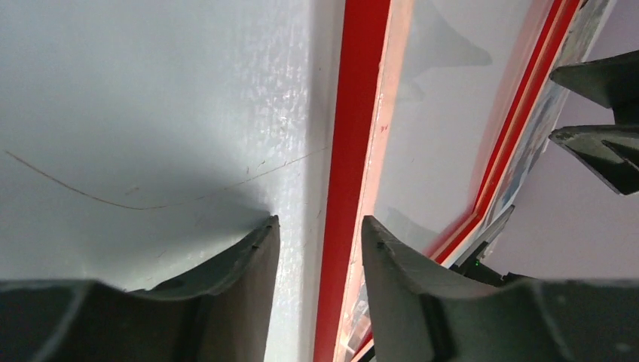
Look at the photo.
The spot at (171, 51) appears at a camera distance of 8.7cm.
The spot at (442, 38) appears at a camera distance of 18.9cm.
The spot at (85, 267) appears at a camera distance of 9.6cm.
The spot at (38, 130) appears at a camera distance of 7.4cm.
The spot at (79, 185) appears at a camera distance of 8.5cm.
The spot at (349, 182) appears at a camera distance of 16.4cm.
